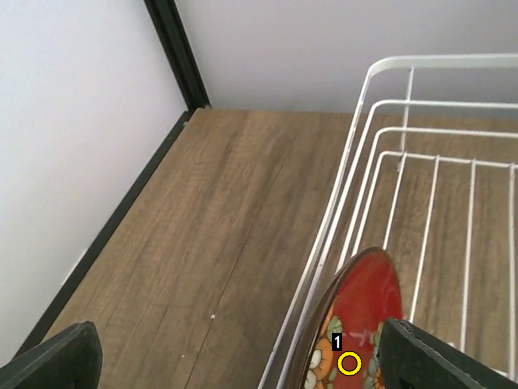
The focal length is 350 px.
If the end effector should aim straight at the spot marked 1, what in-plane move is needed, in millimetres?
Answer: right: 61 millimetres, down: 82 millimetres
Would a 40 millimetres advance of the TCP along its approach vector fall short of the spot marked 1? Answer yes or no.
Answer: yes
